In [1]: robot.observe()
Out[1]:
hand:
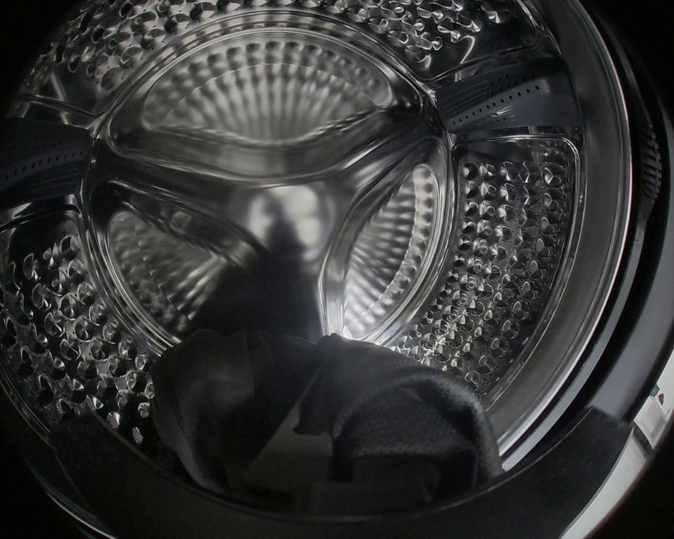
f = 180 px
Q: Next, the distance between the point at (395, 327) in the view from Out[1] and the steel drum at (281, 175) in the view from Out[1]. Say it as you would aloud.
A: twelve inches
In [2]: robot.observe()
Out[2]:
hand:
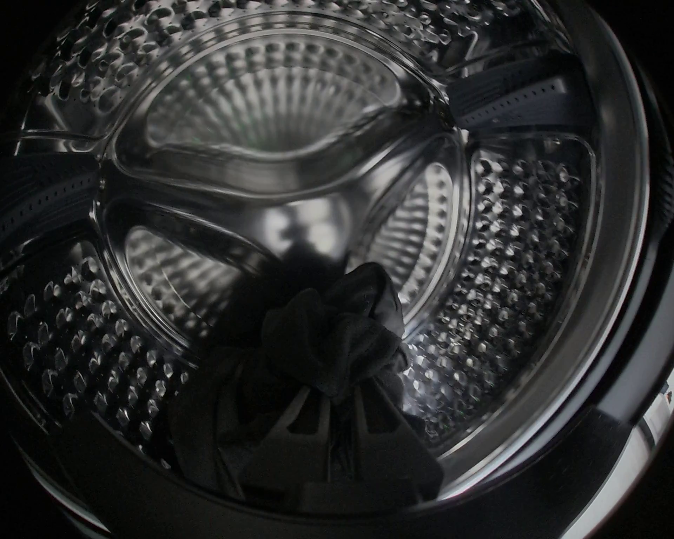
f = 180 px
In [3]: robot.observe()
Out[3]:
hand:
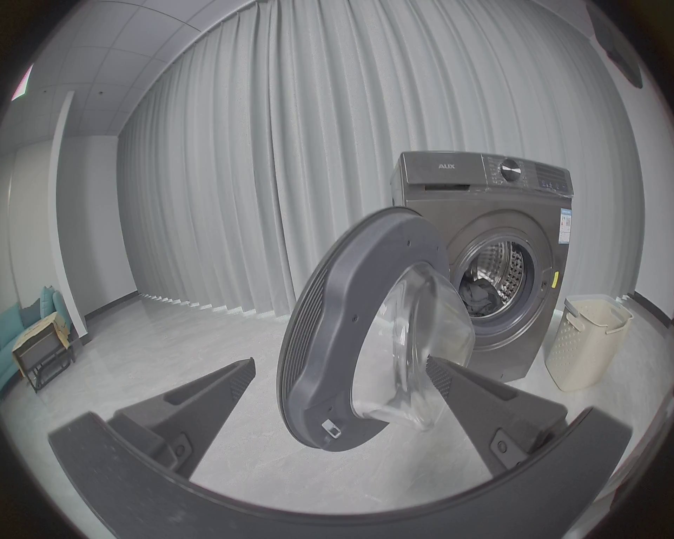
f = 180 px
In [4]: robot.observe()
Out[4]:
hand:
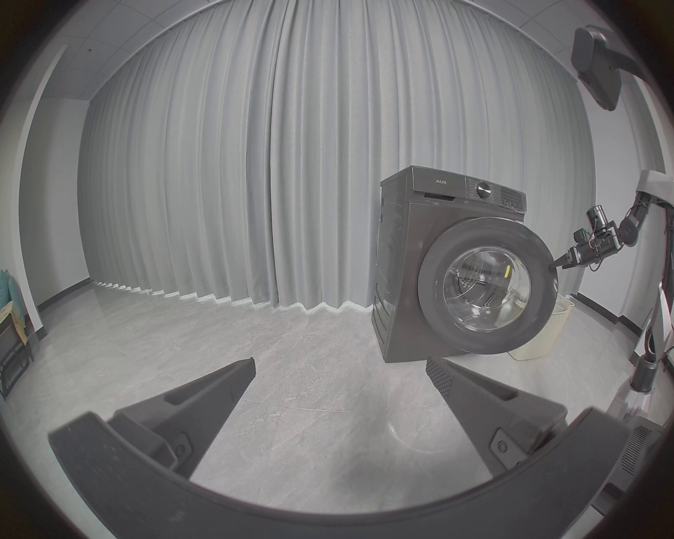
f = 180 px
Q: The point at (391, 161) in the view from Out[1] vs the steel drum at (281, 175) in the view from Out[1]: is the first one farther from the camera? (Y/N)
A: Y
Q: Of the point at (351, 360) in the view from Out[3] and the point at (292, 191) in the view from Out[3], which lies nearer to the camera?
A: the point at (351, 360) in the view from Out[3]
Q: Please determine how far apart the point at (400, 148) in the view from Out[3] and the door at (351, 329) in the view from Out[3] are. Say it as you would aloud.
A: thirty-nine inches
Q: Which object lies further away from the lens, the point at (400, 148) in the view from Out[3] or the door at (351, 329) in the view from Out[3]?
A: the point at (400, 148) in the view from Out[3]
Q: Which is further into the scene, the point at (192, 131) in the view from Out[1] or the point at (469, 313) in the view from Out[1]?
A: the point at (469, 313) in the view from Out[1]
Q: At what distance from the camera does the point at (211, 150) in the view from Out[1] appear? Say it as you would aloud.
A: five inches
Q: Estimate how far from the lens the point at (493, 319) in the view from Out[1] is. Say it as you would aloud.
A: seven inches
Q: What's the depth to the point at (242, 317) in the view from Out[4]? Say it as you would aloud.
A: forty-five inches
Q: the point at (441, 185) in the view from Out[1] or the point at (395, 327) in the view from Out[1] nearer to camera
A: the point at (441, 185) in the view from Out[1]
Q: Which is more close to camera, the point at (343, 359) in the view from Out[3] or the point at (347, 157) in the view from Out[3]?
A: the point at (343, 359) in the view from Out[3]
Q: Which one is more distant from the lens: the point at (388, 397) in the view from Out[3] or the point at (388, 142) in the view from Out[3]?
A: the point at (388, 142) in the view from Out[3]
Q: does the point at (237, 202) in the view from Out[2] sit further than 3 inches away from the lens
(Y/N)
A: Y
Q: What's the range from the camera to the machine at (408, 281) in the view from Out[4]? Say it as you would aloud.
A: twenty-five inches
